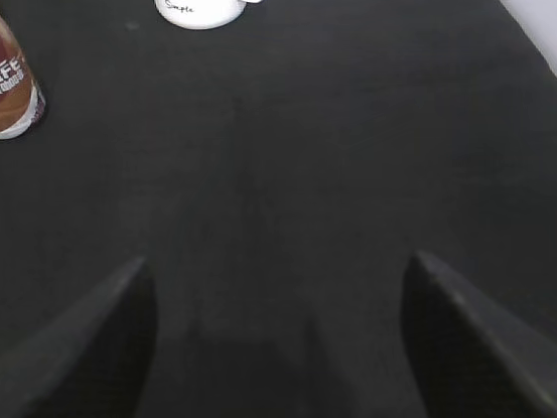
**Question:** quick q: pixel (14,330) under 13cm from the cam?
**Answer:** no

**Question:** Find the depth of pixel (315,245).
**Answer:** 28.9cm

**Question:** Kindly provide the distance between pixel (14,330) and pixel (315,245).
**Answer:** 16.7cm

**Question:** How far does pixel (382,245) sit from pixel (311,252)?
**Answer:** 4.1cm

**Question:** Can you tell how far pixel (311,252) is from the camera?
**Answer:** 28.7cm

